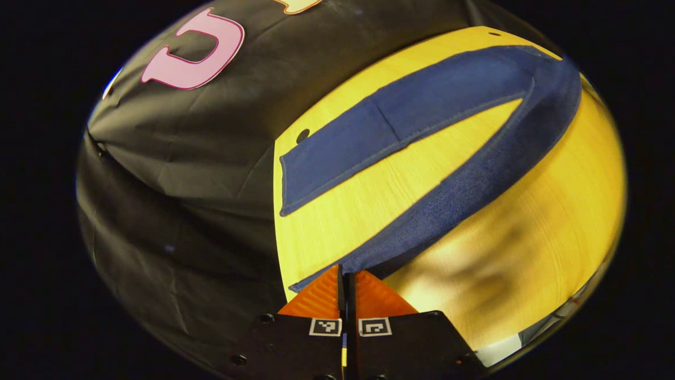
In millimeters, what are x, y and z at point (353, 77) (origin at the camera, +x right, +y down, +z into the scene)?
(45, -421, 507)

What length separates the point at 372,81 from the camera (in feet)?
1.462

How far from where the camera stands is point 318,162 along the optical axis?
1.347 feet

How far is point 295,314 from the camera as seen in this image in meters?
0.073

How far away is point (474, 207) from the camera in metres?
0.176

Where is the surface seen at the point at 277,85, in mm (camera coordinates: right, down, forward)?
(-184, -356, 455)

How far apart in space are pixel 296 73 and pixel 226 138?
0.345 meters

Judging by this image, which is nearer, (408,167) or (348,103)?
(408,167)

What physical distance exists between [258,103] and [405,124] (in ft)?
1.487

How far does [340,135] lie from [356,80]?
0.285 m

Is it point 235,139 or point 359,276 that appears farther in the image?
point 235,139

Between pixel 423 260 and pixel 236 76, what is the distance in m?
0.633

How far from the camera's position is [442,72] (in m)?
0.282

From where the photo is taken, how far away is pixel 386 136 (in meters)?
0.317

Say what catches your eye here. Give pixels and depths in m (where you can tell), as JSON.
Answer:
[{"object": "desk", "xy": [528, 254]}, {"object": "jeans", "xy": [441, 120], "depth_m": 0.255}]

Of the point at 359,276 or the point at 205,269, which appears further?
the point at 205,269

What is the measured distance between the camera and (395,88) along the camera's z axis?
351 millimetres

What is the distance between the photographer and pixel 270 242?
0.818 m
